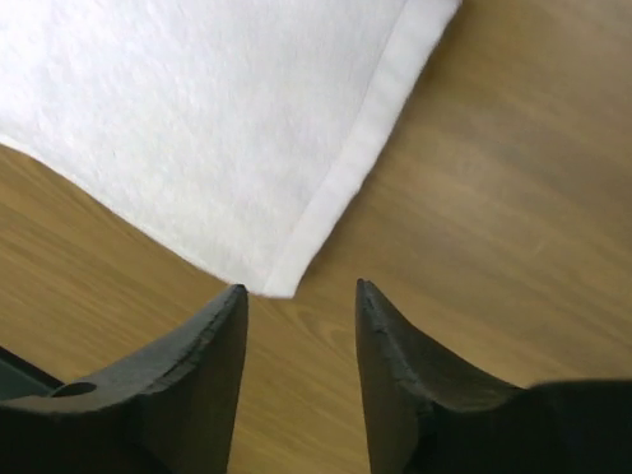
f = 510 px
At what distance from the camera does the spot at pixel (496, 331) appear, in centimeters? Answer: about 25.4 cm
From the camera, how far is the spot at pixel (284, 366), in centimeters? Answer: about 31.0 cm
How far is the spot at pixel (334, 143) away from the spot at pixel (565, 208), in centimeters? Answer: about 10.3 cm
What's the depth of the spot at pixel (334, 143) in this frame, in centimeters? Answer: about 22.6 cm
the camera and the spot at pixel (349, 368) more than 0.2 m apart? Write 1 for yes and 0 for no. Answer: 1
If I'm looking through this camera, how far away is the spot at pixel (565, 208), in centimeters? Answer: about 21.2 cm
